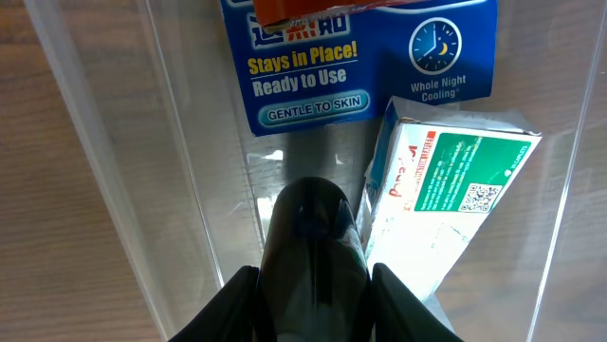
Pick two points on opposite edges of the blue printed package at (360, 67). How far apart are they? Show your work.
Physical span ≈ 9.9 cm
Endpoints: (235, 67), (492, 67)
Apparent span = 492 - 235 = 257 px
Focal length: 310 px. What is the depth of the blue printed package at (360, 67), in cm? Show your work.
Distance from the camera = focal length · physical span / apparent span = 310 · 9.9 / 257 = 11.9 cm
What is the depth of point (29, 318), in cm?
19.9
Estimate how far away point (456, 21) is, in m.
0.111
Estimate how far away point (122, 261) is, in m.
0.186
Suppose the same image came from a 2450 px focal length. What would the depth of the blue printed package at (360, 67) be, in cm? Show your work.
Distance from the camera = focal length · physical span / apparent span = 2450 · 9.9 / 257 = 94.4 cm
